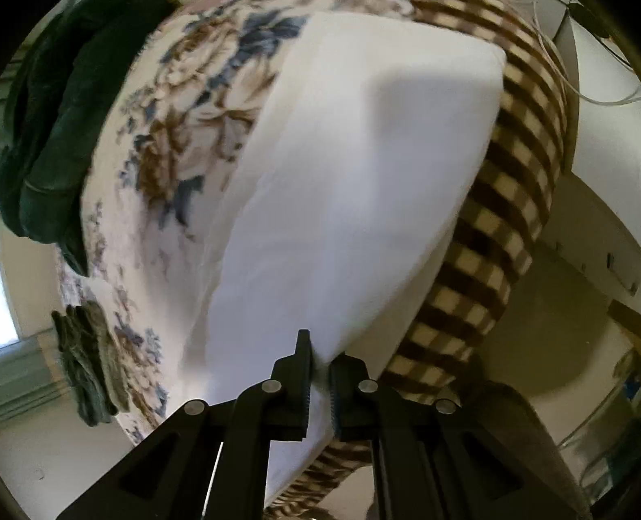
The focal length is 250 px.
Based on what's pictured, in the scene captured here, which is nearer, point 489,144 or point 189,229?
point 489,144

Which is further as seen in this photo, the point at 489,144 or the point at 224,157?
the point at 224,157

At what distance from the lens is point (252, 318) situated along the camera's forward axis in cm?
22.4

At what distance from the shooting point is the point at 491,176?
133 mm

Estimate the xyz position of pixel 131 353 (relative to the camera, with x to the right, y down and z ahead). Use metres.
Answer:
(-0.441, 0.211, 0.419)

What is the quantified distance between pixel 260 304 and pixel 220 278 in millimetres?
58

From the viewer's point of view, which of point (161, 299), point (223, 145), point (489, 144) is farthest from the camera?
point (161, 299)

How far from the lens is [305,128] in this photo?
184mm

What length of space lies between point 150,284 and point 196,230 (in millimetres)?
156

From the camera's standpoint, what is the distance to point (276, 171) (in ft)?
0.654

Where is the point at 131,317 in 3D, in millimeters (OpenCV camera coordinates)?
(-377, 109, 375)

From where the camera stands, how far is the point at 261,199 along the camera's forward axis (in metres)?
0.208

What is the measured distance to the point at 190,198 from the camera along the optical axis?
0.245m

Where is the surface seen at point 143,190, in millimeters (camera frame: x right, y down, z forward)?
(-267, -108, 293)

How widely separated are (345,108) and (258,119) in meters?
0.084

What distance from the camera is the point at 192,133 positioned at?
236mm

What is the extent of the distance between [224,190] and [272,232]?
7.3 cm

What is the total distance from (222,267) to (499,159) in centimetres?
25.9

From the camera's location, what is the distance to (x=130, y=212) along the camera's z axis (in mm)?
320

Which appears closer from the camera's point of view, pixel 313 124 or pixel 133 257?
pixel 313 124

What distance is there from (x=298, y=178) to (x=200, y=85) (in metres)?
0.207

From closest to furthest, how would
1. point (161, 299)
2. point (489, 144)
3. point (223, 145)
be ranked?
point (489, 144)
point (223, 145)
point (161, 299)

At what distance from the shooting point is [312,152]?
0.182 meters
